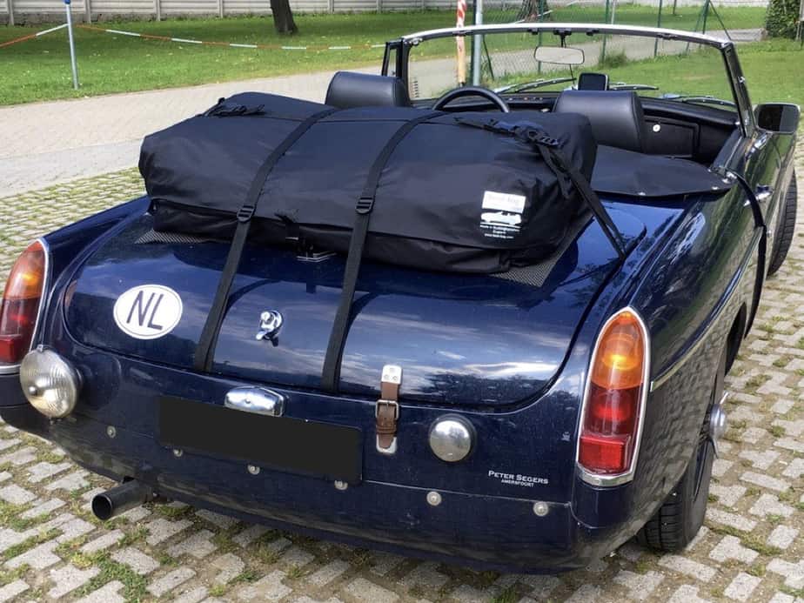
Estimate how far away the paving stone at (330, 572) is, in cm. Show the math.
Edge pixels: (309, 584), (346, 561)
Real size ≈ 13.6 cm
Size in pixels = sqrt((346 - 309)^2 + (584 - 561)^2) = 44 px
Focal length ≈ 930 px
Distance = focal length * real size / size in pixels = 930 * 13.6 / 44 = 287.5 cm
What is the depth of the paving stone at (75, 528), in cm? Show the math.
Edge pixels: (60, 541), (95, 526)
Real size ≈ 13.0 cm
Size in pixels = sqrt((95 - 60)^2 + (541 - 526)^2) = 38 px
Distance = focal length * real size / size in pixels = 930 * 13.0 / 38 = 318.2 cm
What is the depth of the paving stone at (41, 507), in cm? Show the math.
Edge pixels: (21, 516), (64, 501)
Real size ≈ 16.3 cm
Size in pixels = sqrt((64 - 21)^2 + (516 - 501)^2) = 46 px
Distance = focal length * real size / size in pixels = 930 * 16.3 / 46 = 329.5 cm
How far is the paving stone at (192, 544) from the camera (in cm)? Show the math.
Edge pixels: (173, 557), (213, 533)
Real size ≈ 15.1 cm
Size in pixels = sqrt((213 - 173)^2 + (557 - 533)^2) = 47 px
Distance = focal length * real size / size in pixels = 930 * 15.1 / 47 = 298.8 cm
